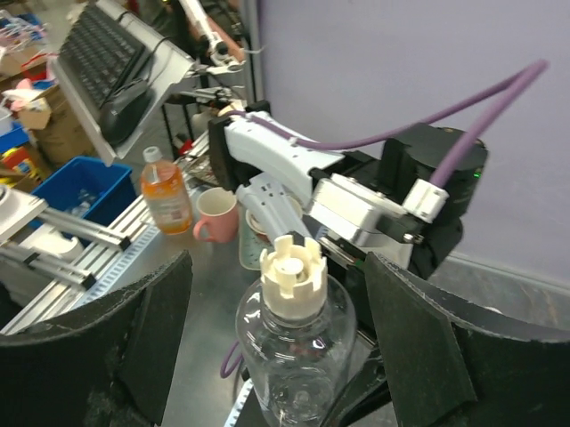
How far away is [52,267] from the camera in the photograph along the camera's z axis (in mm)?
715

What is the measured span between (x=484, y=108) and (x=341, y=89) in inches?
9.44

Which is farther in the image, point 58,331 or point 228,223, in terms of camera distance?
point 228,223

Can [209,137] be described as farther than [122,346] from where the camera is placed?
Yes

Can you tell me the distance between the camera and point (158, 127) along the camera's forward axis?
2.495m

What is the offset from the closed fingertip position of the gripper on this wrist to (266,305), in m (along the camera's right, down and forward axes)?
(-0.006, 0.023, 0.018)

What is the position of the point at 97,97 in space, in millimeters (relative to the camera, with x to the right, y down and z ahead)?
(-301, -190, 559)

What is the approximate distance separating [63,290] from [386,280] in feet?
2.512

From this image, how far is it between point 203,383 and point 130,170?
47.00 inches

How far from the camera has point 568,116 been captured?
518mm

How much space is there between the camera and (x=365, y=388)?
0.219 metres

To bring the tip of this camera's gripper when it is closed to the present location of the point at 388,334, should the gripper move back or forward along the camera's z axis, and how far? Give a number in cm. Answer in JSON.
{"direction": "back", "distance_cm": 3.0}

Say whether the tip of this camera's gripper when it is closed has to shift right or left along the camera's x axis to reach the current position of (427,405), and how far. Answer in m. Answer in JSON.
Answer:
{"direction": "right", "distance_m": 0.039}

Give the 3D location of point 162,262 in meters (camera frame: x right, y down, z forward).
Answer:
(-0.257, 0.103, 0.739)

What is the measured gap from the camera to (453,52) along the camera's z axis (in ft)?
1.715

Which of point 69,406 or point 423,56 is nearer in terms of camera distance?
point 69,406

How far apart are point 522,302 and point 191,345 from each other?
0.614 meters

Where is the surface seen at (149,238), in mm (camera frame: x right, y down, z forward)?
(-305, 56, 789)

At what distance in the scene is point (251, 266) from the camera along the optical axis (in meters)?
0.697

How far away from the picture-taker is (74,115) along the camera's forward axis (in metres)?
2.148

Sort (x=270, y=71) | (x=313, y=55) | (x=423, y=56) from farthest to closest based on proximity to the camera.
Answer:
(x=270, y=71) → (x=313, y=55) → (x=423, y=56)

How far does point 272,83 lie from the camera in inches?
27.06

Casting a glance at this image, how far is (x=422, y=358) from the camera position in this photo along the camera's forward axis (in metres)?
0.091

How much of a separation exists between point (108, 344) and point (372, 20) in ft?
1.961

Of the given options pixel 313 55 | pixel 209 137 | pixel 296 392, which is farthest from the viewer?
pixel 313 55

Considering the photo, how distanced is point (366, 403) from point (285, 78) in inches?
23.07

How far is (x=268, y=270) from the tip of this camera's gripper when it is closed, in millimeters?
14
